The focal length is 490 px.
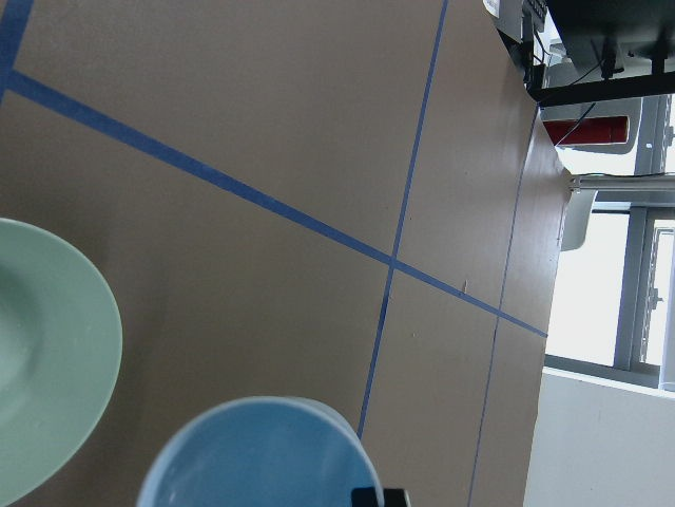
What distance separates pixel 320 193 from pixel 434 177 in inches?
9.03

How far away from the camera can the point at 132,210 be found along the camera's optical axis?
282 mm

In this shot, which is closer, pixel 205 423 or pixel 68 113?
pixel 205 423

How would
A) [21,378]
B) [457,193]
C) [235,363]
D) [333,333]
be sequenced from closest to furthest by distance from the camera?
1. [21,378]
2. [235,363]
3. [333,333]
4. [457,193]

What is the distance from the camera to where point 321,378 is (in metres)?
0.448

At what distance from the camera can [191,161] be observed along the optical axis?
312mm

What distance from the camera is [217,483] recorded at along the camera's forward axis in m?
0.197

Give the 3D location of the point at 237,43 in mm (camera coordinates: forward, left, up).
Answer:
(334, 69, 143)

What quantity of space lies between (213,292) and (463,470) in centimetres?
62.4

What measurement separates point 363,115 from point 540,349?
884 millimetres

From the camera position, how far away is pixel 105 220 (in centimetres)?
27.0

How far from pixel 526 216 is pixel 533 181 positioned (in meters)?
0.074

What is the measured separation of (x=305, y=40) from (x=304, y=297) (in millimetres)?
210

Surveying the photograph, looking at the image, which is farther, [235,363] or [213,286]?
[235,363]

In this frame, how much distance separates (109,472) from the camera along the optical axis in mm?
284

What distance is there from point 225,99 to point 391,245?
0.860ft

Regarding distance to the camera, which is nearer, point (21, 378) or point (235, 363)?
point (21, 378)

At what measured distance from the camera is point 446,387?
69.8cm

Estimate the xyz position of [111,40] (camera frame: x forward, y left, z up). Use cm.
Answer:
(26.3, 12.3, 11.4)

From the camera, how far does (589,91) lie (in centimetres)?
97.7

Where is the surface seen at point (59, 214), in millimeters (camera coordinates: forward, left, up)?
(249, 143, 19)

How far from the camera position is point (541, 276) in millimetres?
1091

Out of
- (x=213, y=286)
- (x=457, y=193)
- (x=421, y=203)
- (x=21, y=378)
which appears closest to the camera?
(x=21, y=378)
